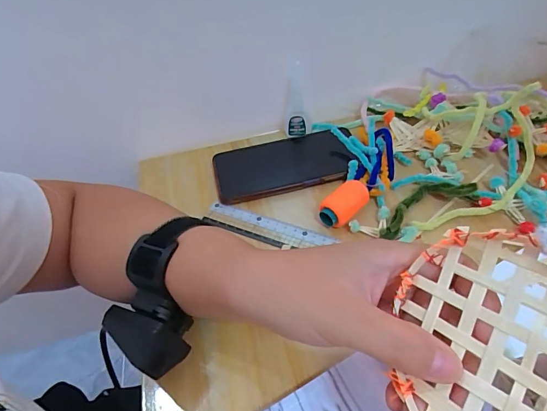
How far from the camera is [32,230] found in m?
0.27

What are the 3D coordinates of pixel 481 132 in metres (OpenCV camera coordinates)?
(0.236, -0.082, 0.407)

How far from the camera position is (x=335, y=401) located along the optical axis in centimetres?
24.7

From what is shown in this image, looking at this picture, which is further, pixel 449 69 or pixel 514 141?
pixel 449 69

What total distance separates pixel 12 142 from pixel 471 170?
0.57 metres

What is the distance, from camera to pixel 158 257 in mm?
248

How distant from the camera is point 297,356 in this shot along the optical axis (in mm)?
276

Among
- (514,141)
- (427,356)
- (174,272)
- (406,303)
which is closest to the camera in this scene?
(427,356)

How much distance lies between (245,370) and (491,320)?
0.18 m

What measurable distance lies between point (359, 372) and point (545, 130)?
0.34 meters

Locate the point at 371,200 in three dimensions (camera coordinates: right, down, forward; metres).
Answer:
(0.101, -0.005, 0.375)

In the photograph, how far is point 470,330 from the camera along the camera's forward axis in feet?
0.54

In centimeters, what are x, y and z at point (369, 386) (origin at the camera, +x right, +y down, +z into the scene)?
(6.8, 12.8, 25.5)

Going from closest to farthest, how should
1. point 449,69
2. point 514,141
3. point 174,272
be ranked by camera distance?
point 174,272 → point 514,141 → point 449,69

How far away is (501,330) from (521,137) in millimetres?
311

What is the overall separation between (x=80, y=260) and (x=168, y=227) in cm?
7.9

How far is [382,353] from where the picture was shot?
163mm

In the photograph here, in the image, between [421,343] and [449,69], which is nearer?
[421,343]

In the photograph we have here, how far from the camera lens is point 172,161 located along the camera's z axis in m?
0.44

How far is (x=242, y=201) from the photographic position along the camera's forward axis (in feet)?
1.28

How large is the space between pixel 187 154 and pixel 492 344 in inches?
14.39

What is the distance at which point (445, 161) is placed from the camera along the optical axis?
15.34 inches

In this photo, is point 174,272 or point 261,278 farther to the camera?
point 174,272
